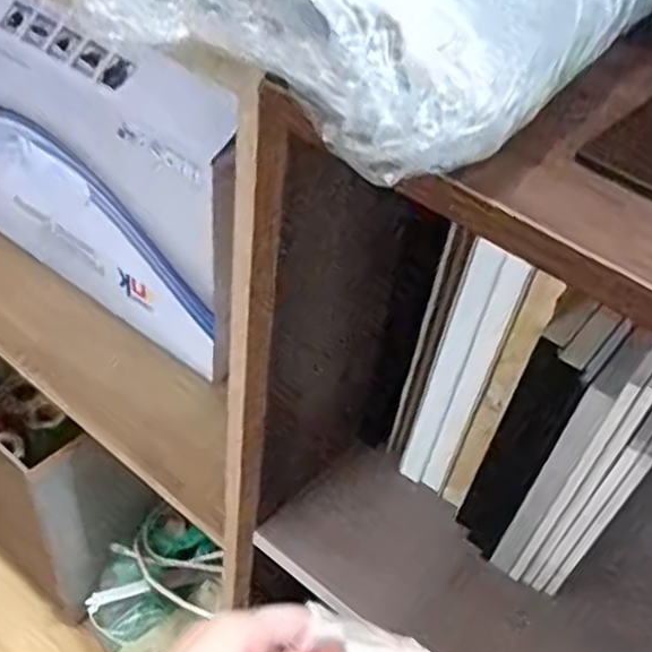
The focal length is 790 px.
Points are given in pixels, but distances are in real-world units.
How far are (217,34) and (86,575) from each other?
0.808 metres

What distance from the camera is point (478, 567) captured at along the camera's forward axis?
2.101 ft

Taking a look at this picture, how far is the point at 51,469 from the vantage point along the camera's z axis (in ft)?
2.947

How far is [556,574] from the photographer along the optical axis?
0.587 metres

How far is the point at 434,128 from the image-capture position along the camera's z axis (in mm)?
307

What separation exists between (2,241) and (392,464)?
597 millimetres

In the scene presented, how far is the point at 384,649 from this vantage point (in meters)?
0.357

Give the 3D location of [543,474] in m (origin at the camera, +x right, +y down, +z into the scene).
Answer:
(0.147, 0.103, 0.549)

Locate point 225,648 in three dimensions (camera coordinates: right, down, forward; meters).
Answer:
(-0.043, 0.139, 0.325)

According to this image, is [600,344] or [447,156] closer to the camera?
[447,156]

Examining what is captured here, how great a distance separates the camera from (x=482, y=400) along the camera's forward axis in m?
0.590

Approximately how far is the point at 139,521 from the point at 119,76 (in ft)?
1.771

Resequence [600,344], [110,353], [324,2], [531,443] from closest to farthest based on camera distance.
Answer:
[324,2] < [600,344] < [531,443] < [110,353]

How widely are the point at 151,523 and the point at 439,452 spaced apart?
1.567ft

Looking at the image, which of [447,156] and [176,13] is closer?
[447,156]

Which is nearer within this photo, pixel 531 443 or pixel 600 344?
pixel 600 344

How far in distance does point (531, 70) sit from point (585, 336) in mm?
217

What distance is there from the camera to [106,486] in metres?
0.948

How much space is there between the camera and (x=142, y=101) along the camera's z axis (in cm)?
74.9

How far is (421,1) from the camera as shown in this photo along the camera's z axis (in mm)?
311

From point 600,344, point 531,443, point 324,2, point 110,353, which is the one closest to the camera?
point 324,2

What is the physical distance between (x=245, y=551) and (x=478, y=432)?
0.211m

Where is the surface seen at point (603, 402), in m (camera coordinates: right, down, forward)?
(0.165, 0.048, 0.497)
